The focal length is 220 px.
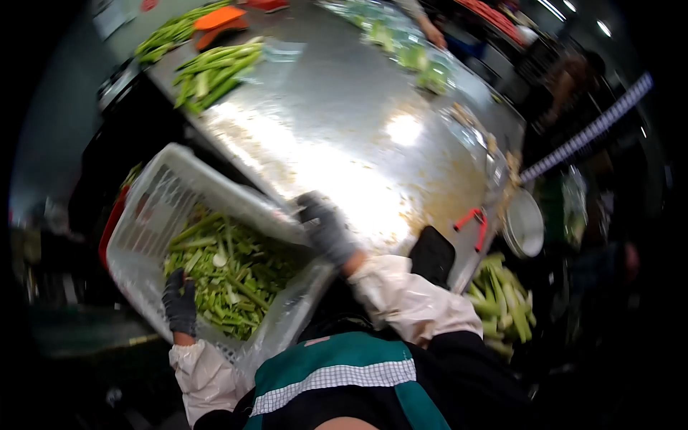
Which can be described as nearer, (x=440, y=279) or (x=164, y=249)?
(x=440, y=279)

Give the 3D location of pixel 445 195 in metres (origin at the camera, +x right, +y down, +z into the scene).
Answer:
(0.297, -0.061, 0.598)

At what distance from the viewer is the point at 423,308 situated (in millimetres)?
302

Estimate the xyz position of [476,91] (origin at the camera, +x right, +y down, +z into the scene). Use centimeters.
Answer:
(60.2, -57.2, 74.9)

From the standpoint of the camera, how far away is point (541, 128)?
1029 millimetres

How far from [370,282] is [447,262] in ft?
0.985

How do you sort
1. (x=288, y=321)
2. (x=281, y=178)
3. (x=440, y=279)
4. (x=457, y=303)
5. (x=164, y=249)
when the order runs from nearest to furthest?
(x=457, y=303)
(x=288, y=321)
(x=440, y=279)
(x=281, y=178)
(x=164, y=249)

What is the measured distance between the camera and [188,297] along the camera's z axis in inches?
12.30

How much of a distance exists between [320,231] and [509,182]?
693mm

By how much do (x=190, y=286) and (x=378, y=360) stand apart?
34.8cm

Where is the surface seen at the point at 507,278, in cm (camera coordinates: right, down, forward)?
(61.7, 23.5, 64.0)

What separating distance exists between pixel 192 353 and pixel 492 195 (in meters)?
0.877

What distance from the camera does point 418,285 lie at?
31.8 cm

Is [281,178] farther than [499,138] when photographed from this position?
No

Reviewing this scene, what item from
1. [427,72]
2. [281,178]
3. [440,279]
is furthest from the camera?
[427,72]

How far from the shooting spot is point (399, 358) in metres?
0.224

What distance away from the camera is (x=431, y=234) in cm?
52.7

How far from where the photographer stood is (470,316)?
276 millimetres

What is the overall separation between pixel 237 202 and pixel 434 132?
633 mm

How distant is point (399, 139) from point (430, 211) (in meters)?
0.236

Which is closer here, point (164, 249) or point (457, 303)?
point (457, 303)

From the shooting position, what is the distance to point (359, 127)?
24.29 inches

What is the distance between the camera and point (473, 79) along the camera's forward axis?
755 millimetres
